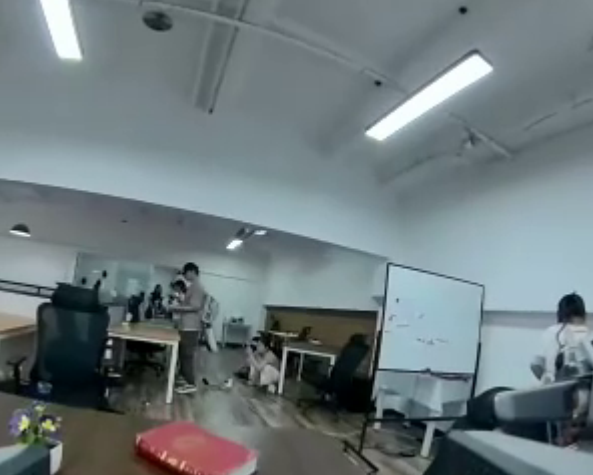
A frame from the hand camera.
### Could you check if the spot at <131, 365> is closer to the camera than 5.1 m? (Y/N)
Y

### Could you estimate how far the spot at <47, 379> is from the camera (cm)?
~140 cm

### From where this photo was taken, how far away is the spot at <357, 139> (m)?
~3.78 m

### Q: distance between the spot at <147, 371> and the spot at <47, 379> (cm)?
~269 cm

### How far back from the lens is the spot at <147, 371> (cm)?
~380 cm

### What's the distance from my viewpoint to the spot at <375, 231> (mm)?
~4131 mm

